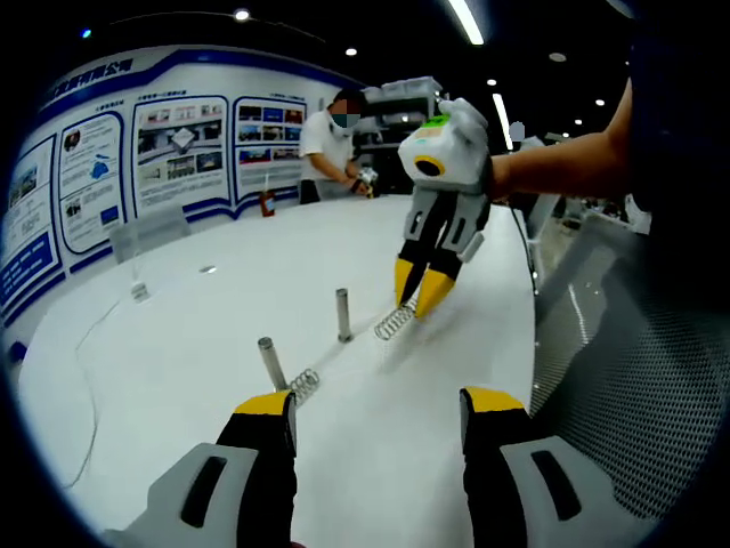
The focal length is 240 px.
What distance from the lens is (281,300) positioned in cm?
32.9

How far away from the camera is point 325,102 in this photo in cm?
245.5

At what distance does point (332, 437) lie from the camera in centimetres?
14.8

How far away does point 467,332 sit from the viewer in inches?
10.20

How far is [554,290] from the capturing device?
0.282 m

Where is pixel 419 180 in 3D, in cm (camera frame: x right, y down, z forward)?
(4.7, -9.8, 22.1)

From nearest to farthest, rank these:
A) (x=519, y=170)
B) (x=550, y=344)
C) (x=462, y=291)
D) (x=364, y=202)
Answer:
(x=519, y=170) < (x=550, y=344) < (x=462, y=291) < (x=364, y=202)

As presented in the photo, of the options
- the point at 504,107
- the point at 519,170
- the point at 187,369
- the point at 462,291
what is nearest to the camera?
the point at 187,369

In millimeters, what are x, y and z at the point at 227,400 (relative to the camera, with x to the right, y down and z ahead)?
(-128, 106, 168)

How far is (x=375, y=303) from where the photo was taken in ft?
1.064

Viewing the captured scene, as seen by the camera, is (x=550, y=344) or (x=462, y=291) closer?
(x=550, y=344)

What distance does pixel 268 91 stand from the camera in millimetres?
1781

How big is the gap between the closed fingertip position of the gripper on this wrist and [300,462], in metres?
0.086

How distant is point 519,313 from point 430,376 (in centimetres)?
17.9

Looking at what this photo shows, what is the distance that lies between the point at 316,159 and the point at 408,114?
186.7 centimetres

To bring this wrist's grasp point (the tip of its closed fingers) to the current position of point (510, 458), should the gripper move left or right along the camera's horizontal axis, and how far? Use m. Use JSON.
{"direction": "right", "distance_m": 0.036}

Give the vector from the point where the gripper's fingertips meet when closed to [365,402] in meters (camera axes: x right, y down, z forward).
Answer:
(-0.009, 0.041, 0.064)

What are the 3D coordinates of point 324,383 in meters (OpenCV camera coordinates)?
(-0.042, 0.091, 0.198)

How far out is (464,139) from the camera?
0.162m

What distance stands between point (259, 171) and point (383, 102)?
1550 mm

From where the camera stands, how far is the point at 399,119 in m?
2.572

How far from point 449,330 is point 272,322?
0.706 feet

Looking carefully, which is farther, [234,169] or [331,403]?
[234,169]

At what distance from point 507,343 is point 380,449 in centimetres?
18.3

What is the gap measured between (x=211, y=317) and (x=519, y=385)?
1.242 ft

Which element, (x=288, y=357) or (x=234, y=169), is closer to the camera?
(x=288, y=357)

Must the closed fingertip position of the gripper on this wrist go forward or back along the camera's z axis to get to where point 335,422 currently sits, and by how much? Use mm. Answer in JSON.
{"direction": "forward", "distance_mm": 45}
